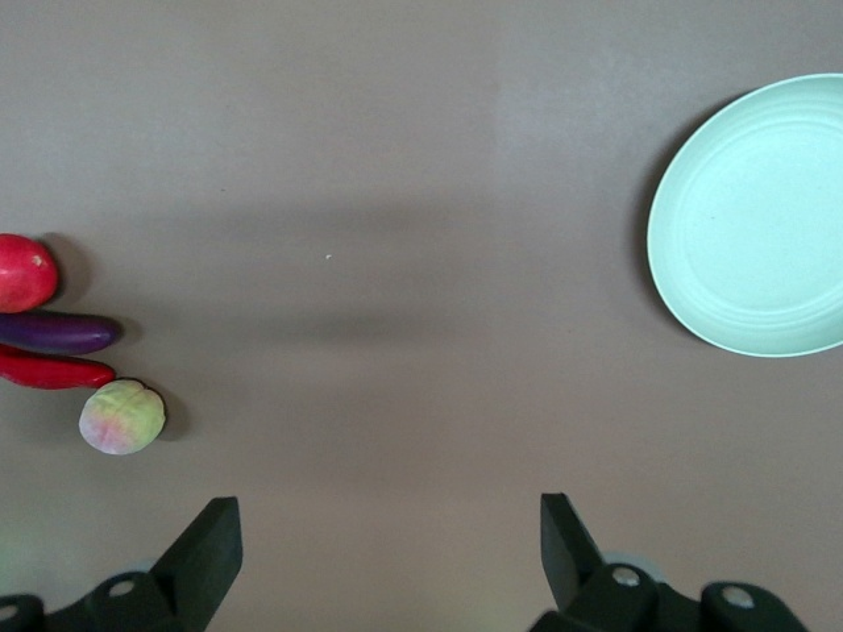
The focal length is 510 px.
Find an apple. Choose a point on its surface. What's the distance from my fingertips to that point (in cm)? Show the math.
Where the fingertips would meet: pixel (391, 503), depth ≈ 16.4 cm
Apple: pixel (24, 271), depth ≈ 47.4 cm
Ahead = object depth - fingertip depth = 47.4 - 16.4 = 31.0 cm
Right of the fingertips ≈ -36.5 cm
Down from the fingertips ≈ -10.3 cm
Total distance = sqrt(ahead^2 + right^2 + down^2) = sqrt(31.0^2 + (-36.5)^2 + (-10.3)^2) = 49.0 cm
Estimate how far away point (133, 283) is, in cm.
53.1
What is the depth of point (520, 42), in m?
0.42
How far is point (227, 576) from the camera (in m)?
0.14
